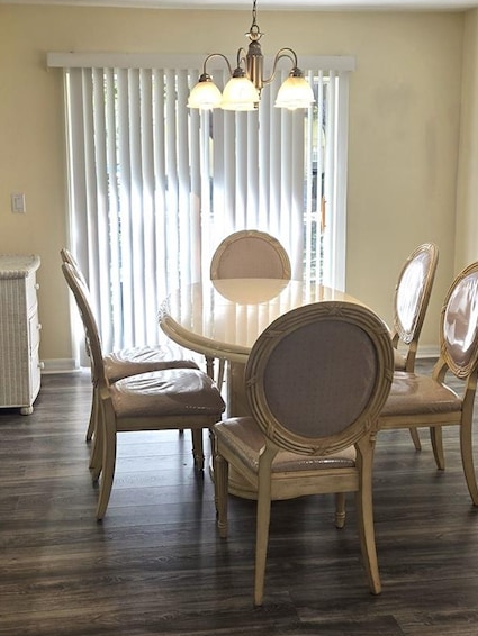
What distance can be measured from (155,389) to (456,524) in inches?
51.2

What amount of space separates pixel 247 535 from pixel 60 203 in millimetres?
2729

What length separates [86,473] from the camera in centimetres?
345

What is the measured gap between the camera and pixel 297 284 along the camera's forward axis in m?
3.86

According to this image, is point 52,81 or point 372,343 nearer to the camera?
point 372,343

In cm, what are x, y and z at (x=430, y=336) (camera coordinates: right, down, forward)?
(137, 13, 541)

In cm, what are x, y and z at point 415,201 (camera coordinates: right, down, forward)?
(122, -80, 515)

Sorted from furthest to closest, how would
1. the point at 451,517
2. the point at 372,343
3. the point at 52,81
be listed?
1. the point at 52,81
2. the point at 451,517
3. the point at 372,343

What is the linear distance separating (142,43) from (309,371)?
318cm

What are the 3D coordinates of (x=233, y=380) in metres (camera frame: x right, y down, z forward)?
(-0.02, 0.27, 3.25)

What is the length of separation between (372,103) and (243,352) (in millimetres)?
2962

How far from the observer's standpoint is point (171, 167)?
4.86 m

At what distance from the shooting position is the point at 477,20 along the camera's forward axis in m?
4.78

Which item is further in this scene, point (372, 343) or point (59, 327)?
point (59, 327)

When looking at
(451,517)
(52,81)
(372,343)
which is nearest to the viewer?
(372,343)

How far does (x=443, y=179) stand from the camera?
514 centimetres

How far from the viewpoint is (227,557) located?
2.74 m

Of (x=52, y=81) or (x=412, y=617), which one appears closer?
(x=412, y=617)

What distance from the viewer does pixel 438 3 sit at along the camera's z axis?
4.61 meters

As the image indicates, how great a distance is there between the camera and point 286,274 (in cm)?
427

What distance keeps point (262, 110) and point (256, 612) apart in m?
3.39

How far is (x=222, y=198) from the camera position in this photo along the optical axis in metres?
4.95

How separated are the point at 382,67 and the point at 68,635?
13.1 feet
